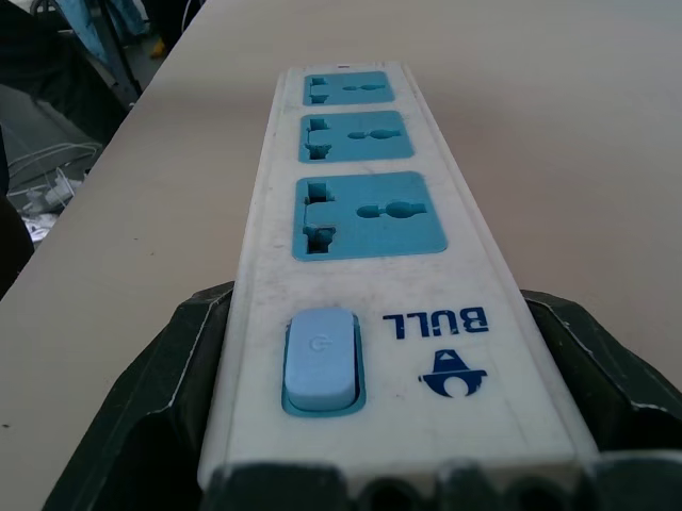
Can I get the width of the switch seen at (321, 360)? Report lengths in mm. About 11 mm
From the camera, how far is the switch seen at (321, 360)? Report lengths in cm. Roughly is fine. About 6 cm
